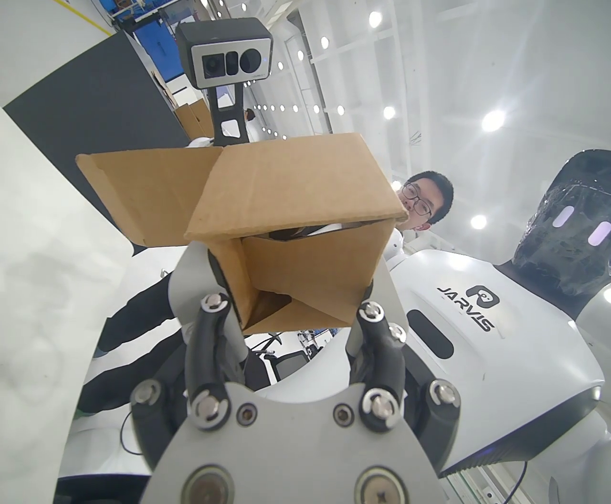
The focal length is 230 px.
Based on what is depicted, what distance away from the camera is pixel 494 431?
0.709 feet

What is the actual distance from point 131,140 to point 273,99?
677.9 cm

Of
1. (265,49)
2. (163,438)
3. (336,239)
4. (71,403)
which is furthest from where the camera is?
(71,403)

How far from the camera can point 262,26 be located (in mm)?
163

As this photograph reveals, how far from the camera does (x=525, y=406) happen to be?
20.7 cm

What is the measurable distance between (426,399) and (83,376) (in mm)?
462

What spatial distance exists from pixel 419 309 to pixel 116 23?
662.7 centimetres

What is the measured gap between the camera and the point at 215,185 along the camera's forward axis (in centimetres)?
9.6

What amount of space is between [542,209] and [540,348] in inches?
10.12

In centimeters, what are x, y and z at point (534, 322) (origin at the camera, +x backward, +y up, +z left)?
(-23.9, -7.6, -26.7)

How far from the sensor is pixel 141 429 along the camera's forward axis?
62 mm

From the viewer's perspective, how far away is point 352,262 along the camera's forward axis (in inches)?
3.90

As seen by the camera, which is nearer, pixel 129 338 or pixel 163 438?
pixel 163 438

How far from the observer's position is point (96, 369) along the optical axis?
0.98 meters

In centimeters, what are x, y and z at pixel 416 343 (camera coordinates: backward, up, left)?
(-28.6, -11.3, -15.1)

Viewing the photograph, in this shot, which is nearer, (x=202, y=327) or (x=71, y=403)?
(x=202, y=327)

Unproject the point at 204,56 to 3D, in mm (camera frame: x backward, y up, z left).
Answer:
(-151, 139, 66)

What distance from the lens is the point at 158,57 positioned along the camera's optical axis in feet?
14.65

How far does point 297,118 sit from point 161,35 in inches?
135.85

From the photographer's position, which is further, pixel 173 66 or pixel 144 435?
pixel 173 66

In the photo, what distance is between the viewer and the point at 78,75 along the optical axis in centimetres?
71.3

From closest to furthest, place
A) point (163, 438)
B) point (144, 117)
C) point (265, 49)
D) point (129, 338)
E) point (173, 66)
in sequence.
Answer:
point (163, 438), point (265, 49), point (144, 117), point (129, 338), point (173, 66)

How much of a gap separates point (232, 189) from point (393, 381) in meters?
0.09
